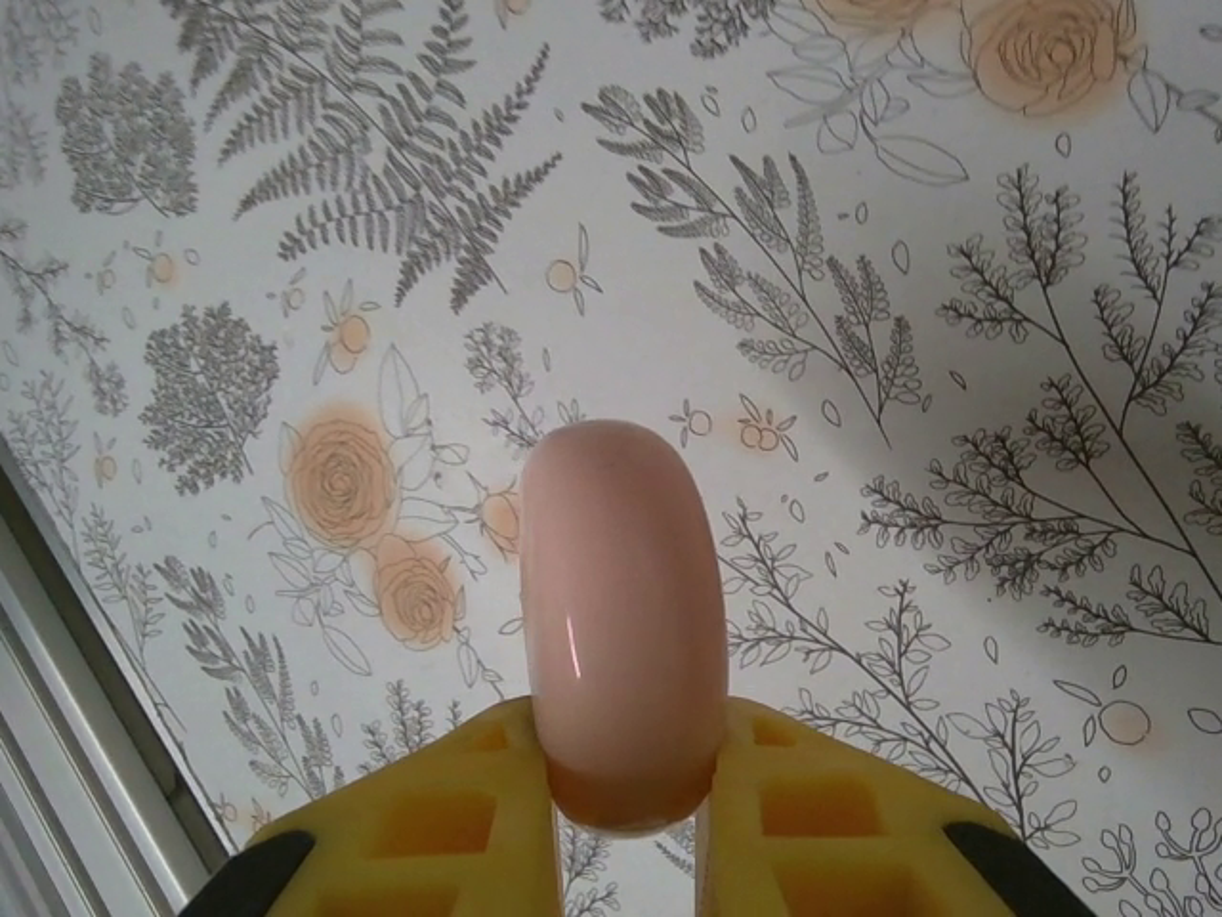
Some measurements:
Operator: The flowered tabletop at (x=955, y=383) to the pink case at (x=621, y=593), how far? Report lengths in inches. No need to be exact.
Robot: 5 inches
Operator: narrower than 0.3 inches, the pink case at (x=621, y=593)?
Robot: no
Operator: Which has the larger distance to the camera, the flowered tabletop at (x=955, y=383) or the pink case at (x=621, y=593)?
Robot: the flowered tabletop
